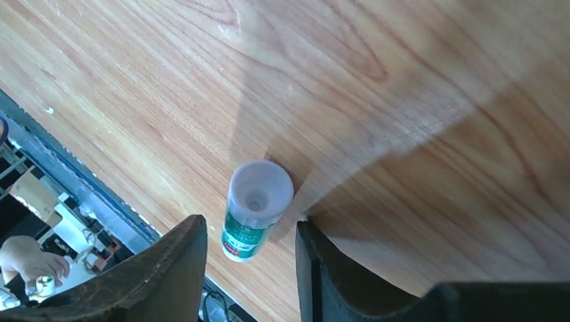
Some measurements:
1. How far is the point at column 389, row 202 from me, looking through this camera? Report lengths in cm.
10.4 centimetres.
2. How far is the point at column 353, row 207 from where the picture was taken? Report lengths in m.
0.118 metres.
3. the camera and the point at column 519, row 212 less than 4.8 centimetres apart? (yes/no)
No.
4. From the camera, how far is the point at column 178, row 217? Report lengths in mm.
297 millimetres.
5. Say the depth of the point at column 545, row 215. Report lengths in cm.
7.5 centimetres.
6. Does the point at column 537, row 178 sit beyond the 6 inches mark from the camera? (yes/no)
No.
